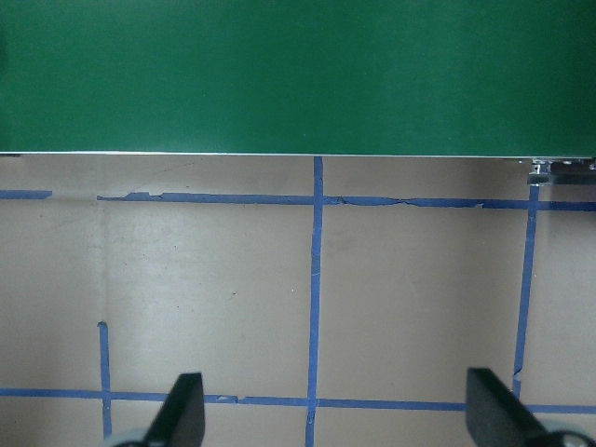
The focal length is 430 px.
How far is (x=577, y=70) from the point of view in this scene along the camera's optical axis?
1.283 ft

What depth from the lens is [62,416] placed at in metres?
0.52

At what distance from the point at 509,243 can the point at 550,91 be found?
0.556 ft

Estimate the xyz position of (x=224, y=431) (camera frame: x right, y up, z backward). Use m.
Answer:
(-0.090, -0.250, -0.519)

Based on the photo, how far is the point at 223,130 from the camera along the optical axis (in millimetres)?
405

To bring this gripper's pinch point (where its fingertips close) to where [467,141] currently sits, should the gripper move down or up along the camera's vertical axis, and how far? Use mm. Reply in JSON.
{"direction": "up", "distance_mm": 134}

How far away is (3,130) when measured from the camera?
0.41 metres

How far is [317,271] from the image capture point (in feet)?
1.62

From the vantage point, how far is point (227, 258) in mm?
495

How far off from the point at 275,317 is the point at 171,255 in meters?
0.14

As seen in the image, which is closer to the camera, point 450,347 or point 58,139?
point 58,139

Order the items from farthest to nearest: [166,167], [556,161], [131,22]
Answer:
[166,167] > [556,161] > [131,22]

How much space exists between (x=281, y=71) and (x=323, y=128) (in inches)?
2.56

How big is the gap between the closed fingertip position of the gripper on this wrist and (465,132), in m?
0.31

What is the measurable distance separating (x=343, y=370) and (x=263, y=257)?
0.16m

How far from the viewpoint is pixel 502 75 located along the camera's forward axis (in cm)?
39.3

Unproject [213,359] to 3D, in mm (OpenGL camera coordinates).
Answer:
(-101, -160, -509)

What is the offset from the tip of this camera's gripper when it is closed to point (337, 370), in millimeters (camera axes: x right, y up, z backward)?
(32, -114, -347)

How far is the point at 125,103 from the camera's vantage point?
40.4 centimetres

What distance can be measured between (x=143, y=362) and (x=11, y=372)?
163 millimetres

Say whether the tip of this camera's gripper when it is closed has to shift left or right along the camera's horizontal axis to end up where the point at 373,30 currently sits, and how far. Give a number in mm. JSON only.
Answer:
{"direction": "right", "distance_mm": 55}

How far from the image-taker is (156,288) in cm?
50.1

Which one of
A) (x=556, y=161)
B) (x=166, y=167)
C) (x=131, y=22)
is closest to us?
(x=131, y=22)

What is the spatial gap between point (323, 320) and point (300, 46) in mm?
295

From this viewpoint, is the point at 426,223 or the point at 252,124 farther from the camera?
the point at 426,223

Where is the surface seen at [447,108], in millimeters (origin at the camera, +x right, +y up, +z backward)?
(135, 106, -397)

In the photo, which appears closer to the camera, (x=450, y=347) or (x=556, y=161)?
(x=556, y=161)
